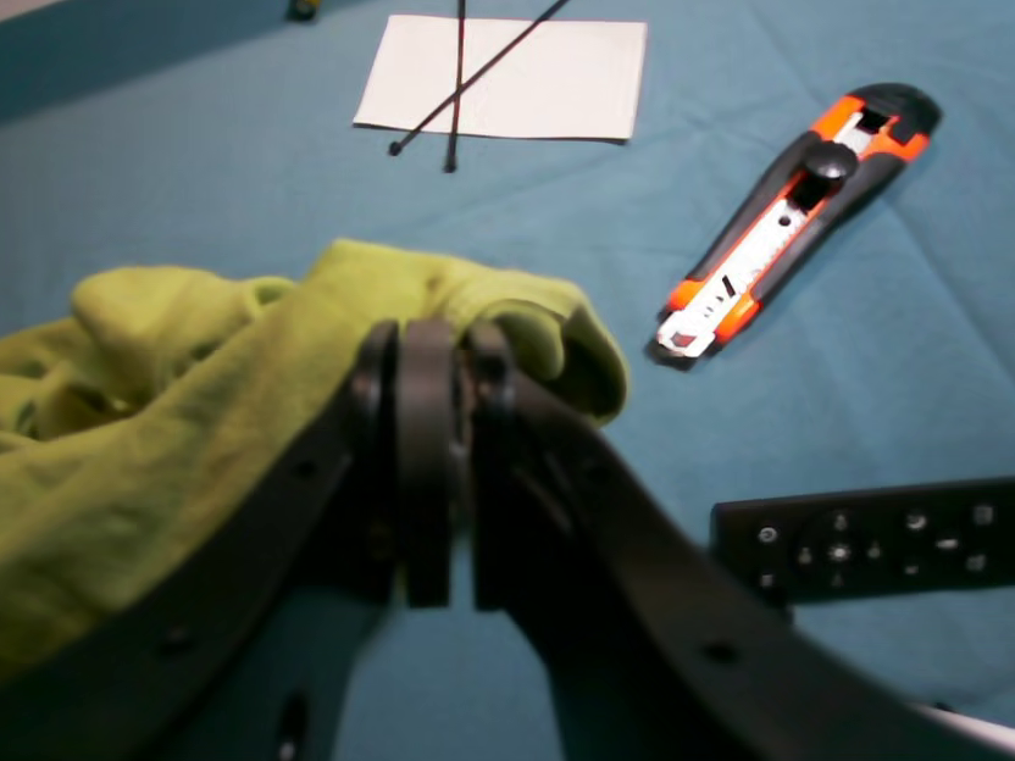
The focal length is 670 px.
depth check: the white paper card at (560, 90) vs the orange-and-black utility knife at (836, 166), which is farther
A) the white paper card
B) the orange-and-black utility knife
A
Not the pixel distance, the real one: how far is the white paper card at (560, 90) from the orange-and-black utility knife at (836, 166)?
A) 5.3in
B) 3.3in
A
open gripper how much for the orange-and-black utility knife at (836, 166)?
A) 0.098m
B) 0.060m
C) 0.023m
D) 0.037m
D
